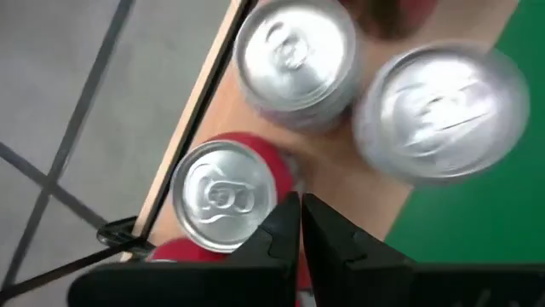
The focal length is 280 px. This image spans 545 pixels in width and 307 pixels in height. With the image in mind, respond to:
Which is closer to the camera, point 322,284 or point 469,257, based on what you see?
point 322,284

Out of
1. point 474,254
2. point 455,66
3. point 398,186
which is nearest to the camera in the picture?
point 455,66

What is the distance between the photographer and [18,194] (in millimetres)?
1520

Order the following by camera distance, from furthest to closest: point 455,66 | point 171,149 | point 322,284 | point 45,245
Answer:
1. point 45,245
2. point 171,149
3. point 455,66
4. point 322,284

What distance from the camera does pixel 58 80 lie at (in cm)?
144.7

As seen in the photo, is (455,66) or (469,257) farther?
(469,257)

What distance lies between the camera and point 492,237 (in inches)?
9.62

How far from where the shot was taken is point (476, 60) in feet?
0.347

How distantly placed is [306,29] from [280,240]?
94 millimetres

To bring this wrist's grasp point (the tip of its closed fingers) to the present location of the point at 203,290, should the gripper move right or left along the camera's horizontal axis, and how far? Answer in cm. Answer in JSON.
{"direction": "left", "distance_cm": 1.9}

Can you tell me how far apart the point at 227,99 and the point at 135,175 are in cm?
125.8

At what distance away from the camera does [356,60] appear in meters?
0.122

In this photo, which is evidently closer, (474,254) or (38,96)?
(474,254)

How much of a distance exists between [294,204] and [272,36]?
0.077 meters

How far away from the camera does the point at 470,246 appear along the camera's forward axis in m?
0.249

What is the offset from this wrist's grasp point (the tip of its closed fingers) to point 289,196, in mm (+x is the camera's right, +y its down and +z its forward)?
(-5, -4, -8)

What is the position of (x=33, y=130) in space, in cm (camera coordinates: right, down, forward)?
(-131.8, -13.7, 149.0)

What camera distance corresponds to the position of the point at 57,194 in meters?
1.457

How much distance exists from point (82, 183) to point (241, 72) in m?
1.631

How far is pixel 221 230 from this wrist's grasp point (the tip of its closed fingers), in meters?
0.044

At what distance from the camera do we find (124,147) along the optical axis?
1350 mm

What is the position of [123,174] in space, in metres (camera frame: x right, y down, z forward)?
(-0.749, 0.090, 1.353)

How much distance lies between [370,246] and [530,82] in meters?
0.278

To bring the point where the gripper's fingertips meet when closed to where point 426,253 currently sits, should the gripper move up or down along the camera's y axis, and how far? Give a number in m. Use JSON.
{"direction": "down", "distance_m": 0.073}

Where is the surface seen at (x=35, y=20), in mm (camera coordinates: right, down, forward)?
(-1293, -733, 1475)

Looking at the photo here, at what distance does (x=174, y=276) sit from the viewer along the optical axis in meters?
0.034

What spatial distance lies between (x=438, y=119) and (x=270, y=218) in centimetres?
7.8
